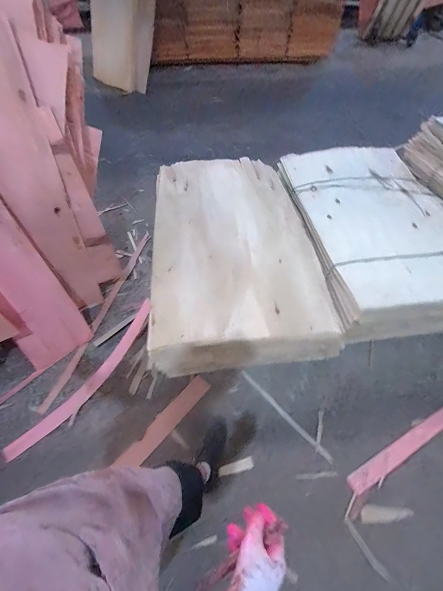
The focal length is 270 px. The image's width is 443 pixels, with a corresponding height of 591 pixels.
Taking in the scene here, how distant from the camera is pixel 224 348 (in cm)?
116.7

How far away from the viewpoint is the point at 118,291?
1.713m

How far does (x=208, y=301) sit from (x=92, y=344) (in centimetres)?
75.2

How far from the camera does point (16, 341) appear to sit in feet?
4.635

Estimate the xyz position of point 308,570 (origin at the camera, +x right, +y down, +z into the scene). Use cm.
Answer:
(34.0, 108.0, 107.1)

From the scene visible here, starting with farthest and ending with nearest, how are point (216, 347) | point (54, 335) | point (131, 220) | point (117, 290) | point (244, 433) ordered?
point (131, 220)
point (117, 290)
point (54, 335)
point (244, 433)
point (216, 347)

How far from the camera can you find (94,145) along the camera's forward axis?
1.396m

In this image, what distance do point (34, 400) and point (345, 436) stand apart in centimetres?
152.5

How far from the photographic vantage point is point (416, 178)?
1844mm

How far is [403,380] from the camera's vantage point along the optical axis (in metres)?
1.457

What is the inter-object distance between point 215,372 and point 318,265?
763 mm

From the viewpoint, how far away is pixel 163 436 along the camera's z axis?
128.8cm

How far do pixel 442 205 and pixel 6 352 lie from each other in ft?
8.372

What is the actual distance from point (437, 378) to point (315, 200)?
3.865 feet

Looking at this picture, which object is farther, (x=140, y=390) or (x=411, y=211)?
(x=411, y=211)

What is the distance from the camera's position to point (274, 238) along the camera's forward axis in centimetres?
144.7

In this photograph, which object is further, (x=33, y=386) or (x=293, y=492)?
(x=33, y=386)

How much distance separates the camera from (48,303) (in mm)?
1498

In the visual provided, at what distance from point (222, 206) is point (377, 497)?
158.5 centimetres

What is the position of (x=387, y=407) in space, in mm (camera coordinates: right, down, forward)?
(846, 574, 1394)

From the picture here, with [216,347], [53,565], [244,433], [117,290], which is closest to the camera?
[53,565]

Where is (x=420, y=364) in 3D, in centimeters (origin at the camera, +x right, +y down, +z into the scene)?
(107.3, 37.1, 147.3)

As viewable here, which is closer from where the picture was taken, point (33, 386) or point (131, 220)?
point (33, 386)
